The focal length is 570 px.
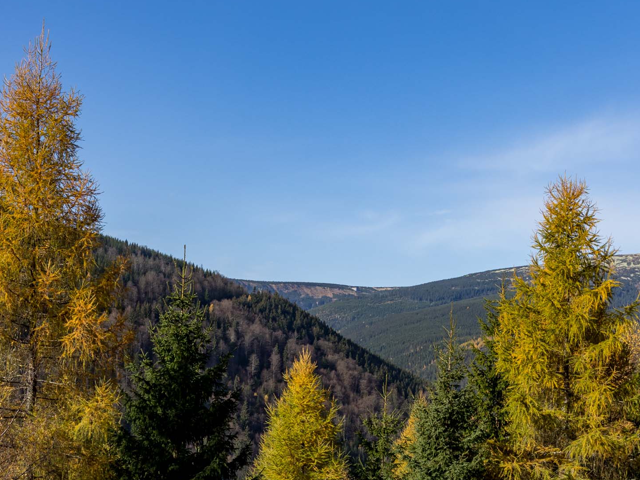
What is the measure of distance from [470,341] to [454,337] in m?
1.50

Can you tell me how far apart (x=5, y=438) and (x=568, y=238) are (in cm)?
1303

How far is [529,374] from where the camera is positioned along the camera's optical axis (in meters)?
13.9

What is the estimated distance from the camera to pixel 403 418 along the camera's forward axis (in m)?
26.9

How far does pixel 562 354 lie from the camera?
14078mm

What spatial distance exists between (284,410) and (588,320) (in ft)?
35.6

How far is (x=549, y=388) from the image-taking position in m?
14.1

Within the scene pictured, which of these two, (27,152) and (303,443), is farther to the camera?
(303,443)

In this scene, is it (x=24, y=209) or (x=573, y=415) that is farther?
(x=573, y=415)

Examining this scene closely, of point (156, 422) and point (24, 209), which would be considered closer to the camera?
point (24, 209)

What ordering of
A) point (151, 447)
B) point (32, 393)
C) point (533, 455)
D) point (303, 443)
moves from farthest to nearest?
point (303, 443) > point (533, 455) > point (151, 447) > point (32, 393)

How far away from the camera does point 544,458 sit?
14.0 m

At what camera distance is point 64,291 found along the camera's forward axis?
10655 mm

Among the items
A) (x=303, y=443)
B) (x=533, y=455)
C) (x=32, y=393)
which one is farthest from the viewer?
(x=303, y=443)

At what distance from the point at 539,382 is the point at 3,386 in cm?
1182

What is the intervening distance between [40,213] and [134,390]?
5.46 metres

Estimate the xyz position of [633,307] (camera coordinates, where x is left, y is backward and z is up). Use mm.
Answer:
(-7381, -14001, -1689)

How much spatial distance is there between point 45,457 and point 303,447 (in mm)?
11592

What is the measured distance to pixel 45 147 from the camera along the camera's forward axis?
1096 centimetres

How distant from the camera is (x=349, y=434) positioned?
76.4 meters

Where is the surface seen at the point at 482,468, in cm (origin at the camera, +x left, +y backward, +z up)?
(-440, -1538, -630)

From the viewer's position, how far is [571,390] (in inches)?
553

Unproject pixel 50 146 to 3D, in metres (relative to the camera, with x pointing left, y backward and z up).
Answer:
(5.21, -11.01, 1.74)
